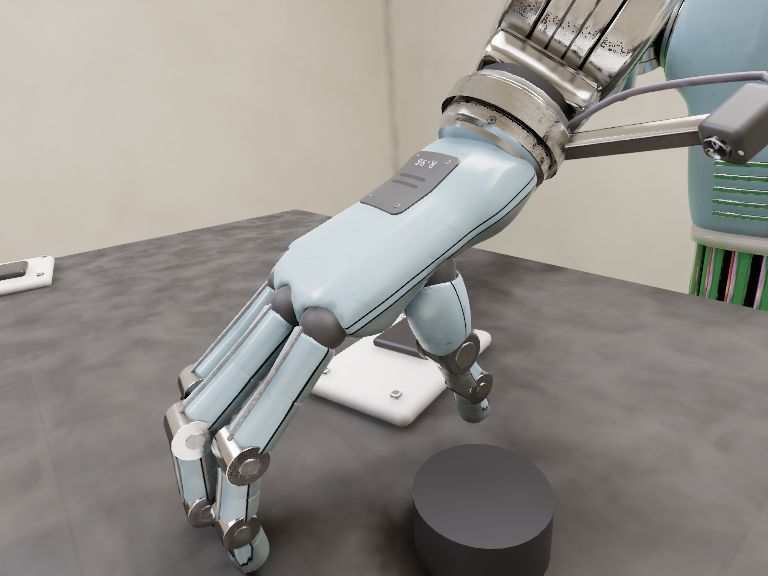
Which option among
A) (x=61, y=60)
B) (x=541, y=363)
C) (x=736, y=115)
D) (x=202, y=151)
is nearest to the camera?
(x=736, y=115)

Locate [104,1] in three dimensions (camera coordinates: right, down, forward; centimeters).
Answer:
(-116.5, -119.4, 200.1)

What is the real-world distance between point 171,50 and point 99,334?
86.33 inches

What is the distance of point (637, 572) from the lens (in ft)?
0.644

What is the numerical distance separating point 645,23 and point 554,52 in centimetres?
3.8

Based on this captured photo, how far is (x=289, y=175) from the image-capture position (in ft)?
8.929

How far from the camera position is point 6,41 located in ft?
6.028

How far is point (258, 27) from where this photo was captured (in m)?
2.424

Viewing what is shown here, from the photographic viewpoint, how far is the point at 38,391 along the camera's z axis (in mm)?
365

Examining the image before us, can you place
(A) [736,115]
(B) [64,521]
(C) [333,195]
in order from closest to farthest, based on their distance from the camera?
1. (A) [736,115]
2. (B) [64,521]
3. (C) [333,195]

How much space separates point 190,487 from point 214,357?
2.11 inches

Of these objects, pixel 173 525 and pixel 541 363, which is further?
pixel 541 363

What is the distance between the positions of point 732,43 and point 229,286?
61.1 cm

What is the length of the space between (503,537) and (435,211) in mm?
130

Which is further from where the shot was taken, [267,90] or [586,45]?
[267,90]

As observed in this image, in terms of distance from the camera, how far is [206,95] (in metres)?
2.341

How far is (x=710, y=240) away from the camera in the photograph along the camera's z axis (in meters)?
0.641

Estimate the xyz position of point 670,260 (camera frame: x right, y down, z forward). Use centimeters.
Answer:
(120.9, -11.6, 202.7)

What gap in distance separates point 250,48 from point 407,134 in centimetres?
105.0

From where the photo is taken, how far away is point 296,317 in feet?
0.641

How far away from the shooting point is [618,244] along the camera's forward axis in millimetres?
2180

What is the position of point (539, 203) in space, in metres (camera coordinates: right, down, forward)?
(0.789, -0.429, 2.436)

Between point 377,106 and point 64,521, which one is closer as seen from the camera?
point 64,521
